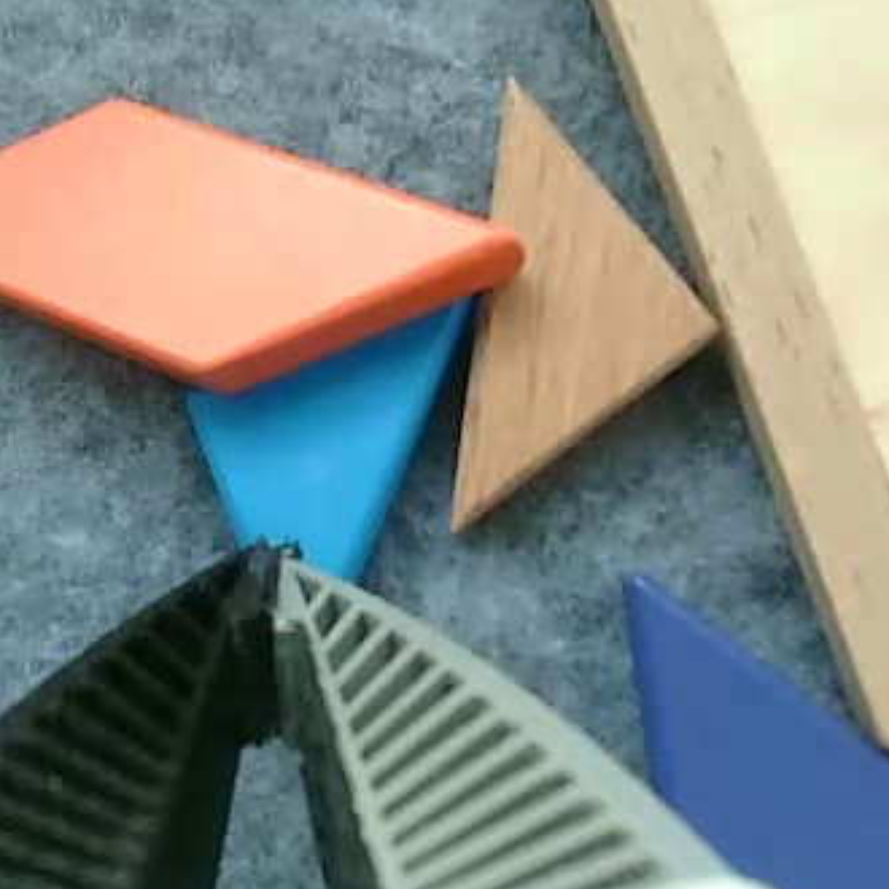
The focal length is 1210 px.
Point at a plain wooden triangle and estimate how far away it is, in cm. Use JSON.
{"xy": [572, 311], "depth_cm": 12.0}
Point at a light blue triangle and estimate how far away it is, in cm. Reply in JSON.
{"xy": [330, 445], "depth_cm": 12.3}
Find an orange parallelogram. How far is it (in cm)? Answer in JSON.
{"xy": [187, 243], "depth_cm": 12.1}
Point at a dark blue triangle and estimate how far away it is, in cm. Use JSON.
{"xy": [855, 839], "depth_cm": 11.0}
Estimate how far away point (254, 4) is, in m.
0.14
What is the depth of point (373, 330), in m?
0.12
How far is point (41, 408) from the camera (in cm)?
13.8
